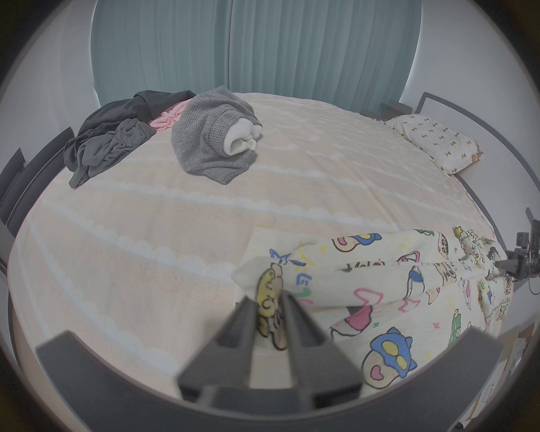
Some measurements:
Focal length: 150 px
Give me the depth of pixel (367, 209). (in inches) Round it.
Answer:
7
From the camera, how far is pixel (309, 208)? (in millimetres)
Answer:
162
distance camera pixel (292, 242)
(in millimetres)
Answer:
107
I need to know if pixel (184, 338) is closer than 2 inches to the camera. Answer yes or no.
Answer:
no
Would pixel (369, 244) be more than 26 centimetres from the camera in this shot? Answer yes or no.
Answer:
no
